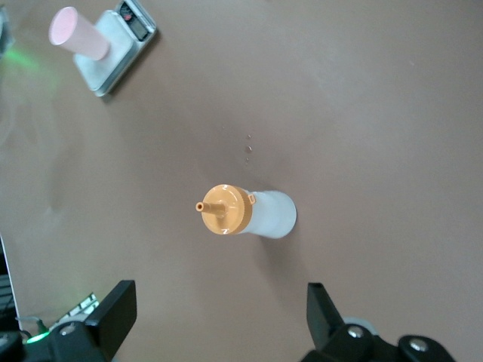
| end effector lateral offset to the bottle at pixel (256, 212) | 0.026m right |
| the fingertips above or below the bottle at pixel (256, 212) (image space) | below |
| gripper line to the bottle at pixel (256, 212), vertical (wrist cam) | 0.009m up |
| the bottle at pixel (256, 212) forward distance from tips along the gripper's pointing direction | 0.155m |
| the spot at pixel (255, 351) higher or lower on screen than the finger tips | lower |
